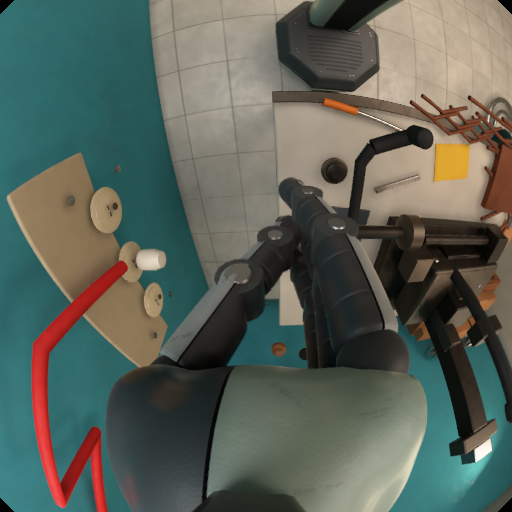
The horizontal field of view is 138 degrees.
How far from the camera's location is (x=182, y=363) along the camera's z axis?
59 mm

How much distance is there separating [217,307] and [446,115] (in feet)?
2.464

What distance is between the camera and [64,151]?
433 mm

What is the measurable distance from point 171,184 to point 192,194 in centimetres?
18.5

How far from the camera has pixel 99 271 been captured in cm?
53.6

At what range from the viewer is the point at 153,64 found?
0.802 meters

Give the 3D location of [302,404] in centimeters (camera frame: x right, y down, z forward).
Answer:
(0.7, 2.4, 2.7)

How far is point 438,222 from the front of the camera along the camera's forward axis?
1.804ft

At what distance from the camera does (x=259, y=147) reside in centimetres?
119.2

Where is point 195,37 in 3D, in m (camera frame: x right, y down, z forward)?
(-0.350, -1.263, 0.720)

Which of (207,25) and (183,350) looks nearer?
(183,350)

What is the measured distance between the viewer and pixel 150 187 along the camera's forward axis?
3.356ft

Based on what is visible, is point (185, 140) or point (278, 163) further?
point (185, 140)

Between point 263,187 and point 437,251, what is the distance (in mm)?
1093

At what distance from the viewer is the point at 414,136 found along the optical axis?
0.278 metres

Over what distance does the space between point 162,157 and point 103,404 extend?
52.21 inches

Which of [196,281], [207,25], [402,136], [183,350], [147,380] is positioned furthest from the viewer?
[196,281]

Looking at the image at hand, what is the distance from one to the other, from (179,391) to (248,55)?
1.392m

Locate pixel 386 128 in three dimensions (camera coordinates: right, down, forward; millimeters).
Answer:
(352, -344, 424)

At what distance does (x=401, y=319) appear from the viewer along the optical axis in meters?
0.715

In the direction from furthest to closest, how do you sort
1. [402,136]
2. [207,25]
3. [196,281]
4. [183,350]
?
[196,281] → [207,25] → [402,136] → [183,350]

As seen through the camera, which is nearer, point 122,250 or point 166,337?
point 122,250

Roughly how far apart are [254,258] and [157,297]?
2.878 feet
